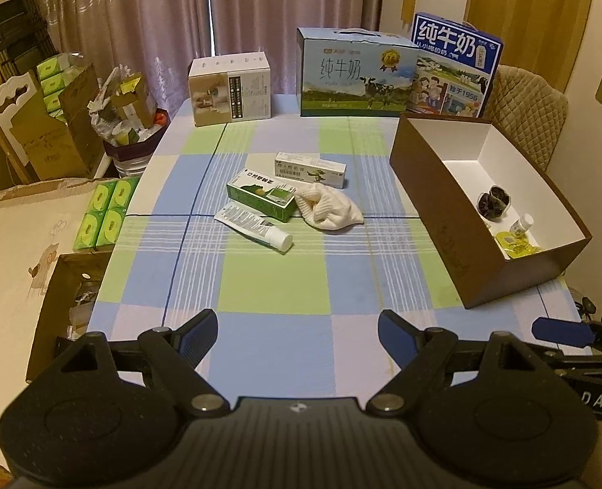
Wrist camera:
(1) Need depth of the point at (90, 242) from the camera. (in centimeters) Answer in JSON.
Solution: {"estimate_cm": 65.9}
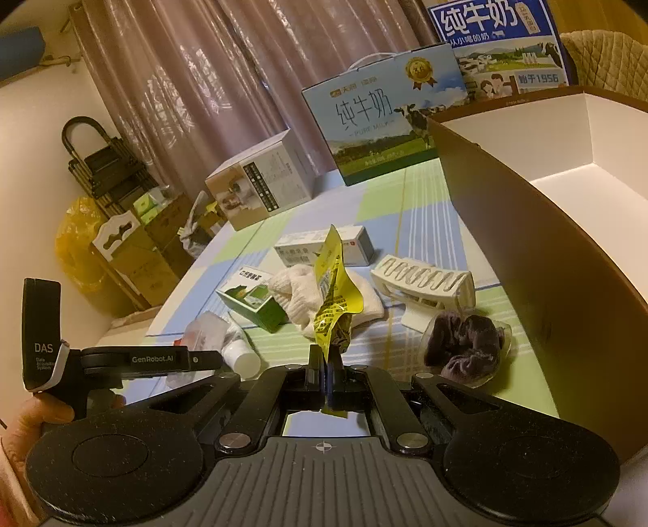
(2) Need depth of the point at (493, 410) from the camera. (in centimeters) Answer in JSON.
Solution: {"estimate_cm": 6.2}
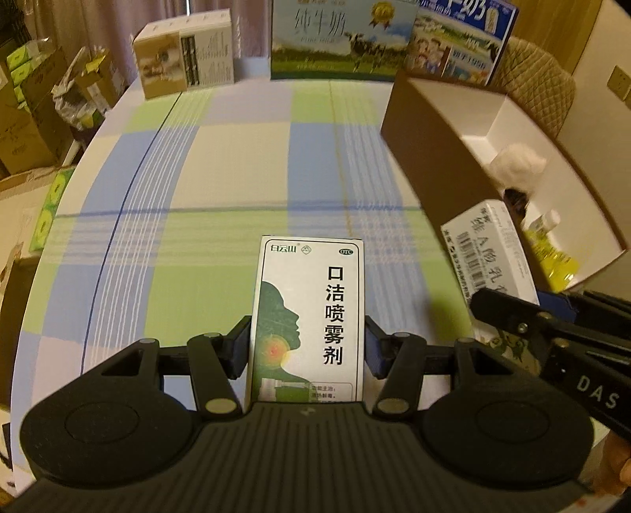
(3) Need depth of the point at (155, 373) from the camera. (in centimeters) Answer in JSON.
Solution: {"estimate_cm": 7.1}
